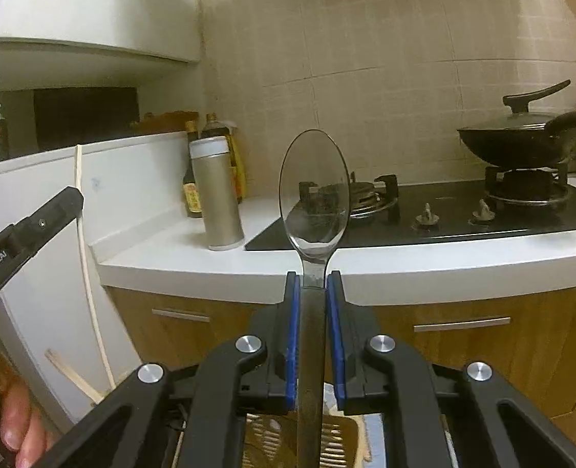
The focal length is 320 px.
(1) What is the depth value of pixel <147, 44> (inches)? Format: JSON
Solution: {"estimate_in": 28.1}
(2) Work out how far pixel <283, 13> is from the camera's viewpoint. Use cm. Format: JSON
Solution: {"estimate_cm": 83.3}
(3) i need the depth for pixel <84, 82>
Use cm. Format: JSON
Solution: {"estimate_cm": 80.2}
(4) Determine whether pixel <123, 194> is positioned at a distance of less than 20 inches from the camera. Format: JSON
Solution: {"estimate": false}
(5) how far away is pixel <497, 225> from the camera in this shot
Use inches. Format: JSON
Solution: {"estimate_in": 16.8}
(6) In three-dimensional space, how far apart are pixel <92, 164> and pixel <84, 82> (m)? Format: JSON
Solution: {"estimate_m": 0.467}
